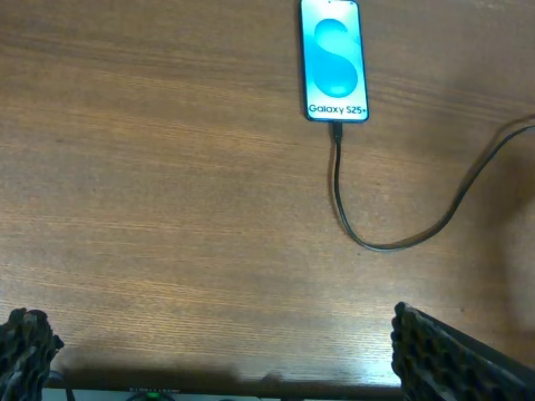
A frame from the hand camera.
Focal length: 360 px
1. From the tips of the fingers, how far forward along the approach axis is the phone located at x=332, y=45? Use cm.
39.7 cm.
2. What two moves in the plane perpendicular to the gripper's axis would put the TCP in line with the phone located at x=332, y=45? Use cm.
Right: 12.7 cm, then up: 5.1 cm.
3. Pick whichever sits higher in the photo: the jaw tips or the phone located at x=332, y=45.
The phone located at x=332, y=45.
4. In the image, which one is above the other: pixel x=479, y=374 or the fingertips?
The fingertips.
